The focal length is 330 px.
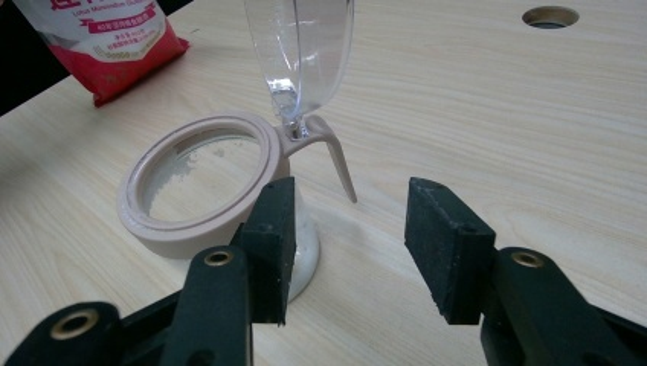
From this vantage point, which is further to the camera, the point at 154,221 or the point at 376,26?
the point at 376,26

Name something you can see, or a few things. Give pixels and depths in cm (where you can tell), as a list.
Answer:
- pouch (107, 41): 35.6 cm
- open lid (301, 49)
- jar (202, 186): 16.6 cm

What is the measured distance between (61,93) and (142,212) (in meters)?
0.42

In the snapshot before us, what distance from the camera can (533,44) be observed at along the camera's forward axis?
31.3 centimetres

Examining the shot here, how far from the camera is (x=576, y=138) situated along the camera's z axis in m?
0.23

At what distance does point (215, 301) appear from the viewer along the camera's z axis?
0.06 meters

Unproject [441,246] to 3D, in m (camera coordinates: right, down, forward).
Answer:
(0.029, 0.015, 0.079)

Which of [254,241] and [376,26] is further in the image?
[376,26]

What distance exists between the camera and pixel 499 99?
0.899 feet

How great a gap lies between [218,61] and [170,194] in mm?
300

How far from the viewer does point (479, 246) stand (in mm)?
72

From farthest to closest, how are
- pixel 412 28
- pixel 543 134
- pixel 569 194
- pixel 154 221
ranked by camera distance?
pixel 412 28, pixel 543 134, pixel 569 194, pixel 154 221

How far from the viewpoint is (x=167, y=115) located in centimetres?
35.8

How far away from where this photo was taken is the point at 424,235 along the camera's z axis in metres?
0.09

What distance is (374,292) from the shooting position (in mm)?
193

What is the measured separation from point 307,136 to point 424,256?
0.09m

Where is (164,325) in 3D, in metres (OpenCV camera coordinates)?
(-0.032, 0.029, 0.066)

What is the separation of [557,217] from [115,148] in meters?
0.38
